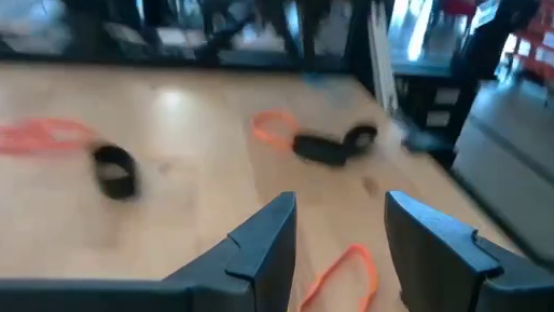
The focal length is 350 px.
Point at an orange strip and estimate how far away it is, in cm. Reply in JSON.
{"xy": [357, 249], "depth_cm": 24.4}
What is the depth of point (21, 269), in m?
0.195
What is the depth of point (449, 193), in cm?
31.6
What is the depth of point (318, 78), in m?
0.517
